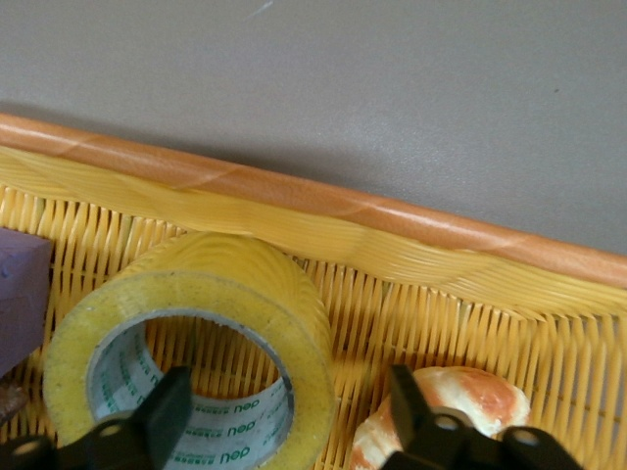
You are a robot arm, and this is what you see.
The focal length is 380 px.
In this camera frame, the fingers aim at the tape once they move up.
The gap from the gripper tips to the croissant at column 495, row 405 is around 4 in.
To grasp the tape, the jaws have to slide left.
